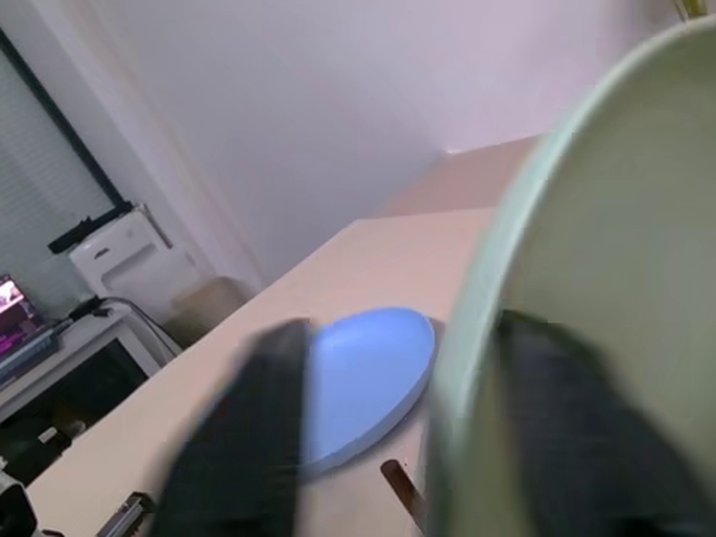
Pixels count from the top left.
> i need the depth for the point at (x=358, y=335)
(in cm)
51.6 cm
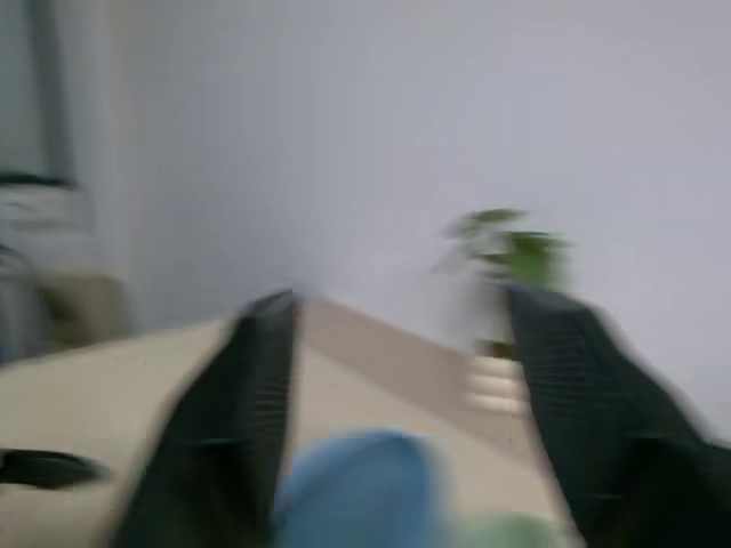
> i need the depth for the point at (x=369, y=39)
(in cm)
82.3 cm
